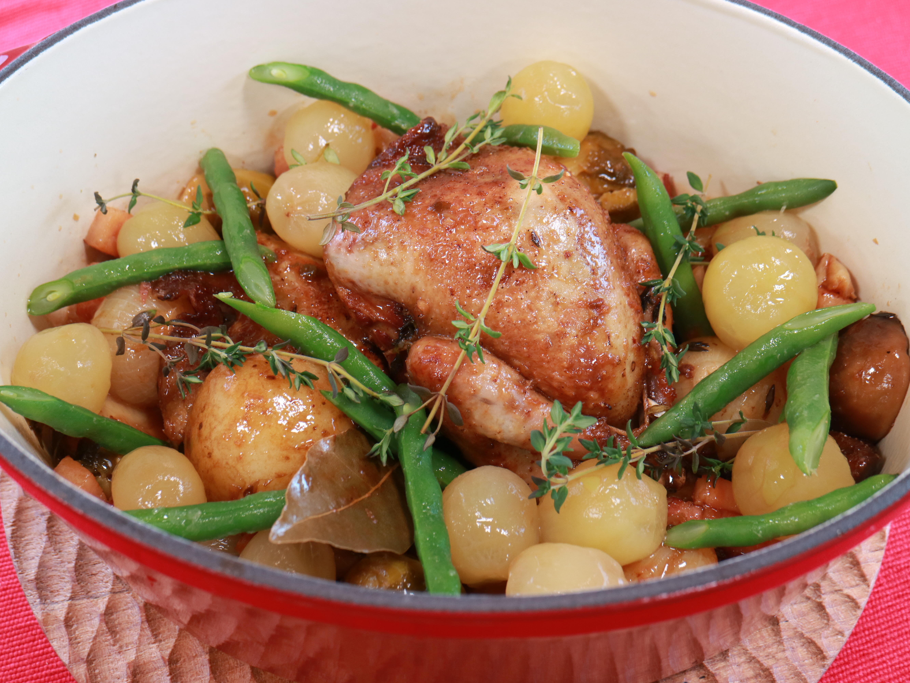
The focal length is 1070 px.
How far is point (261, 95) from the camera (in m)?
0.333
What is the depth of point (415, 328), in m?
0.286
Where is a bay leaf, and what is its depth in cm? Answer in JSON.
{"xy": [346, 500], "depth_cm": 25.1}
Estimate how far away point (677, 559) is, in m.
0.255
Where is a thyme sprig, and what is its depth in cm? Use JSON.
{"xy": [478, 321], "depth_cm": 25.2}
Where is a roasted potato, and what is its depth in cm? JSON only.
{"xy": [256, 428], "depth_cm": 27.0}
